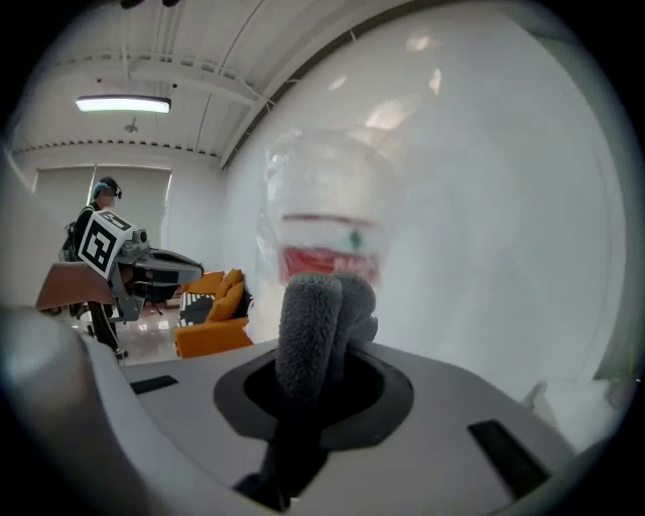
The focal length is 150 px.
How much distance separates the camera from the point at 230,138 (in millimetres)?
1782

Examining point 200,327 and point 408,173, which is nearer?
point 408,173

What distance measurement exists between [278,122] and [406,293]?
167.7 cm

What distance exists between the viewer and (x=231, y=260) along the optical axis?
1742mm

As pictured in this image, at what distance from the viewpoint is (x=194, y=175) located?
1.911 metres

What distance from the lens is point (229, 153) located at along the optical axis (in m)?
1.980

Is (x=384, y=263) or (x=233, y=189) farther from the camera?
(x=233, y=189)

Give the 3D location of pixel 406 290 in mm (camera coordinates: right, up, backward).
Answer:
(276, -109, -454)

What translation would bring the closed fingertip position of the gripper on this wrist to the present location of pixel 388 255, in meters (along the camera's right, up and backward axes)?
(0.236, 0.060, -0.393)

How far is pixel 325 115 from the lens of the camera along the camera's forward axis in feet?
2.376

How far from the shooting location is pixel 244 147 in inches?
69.70

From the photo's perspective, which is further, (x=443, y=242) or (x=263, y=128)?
(x=263, y=128)

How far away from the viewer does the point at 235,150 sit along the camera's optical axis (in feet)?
6.575

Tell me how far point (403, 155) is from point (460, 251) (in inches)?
14.91

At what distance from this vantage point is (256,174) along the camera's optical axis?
1338 mm

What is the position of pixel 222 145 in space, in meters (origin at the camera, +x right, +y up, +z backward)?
(-1.637, 1.838, -1.899)

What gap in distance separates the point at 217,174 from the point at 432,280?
3237 millimetres

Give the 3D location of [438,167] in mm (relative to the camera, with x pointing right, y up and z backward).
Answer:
(372, 286, -373)

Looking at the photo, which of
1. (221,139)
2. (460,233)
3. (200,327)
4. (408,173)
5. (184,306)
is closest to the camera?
(460,233)

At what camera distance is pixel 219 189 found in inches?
87.76

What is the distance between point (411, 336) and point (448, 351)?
13.0 cm

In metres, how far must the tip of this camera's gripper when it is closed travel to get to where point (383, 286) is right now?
0.467

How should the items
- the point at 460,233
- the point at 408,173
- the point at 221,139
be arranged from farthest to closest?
1. the point at 221,139
2. the point at 408,173
3. the point at 460,233

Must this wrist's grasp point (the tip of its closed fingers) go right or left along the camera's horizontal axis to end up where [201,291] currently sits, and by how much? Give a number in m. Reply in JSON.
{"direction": "left", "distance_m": 1.583}

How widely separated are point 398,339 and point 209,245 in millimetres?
2673

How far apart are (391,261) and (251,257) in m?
1.193

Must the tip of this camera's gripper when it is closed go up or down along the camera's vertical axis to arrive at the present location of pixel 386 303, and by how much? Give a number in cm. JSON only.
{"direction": "down", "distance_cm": 11.1}
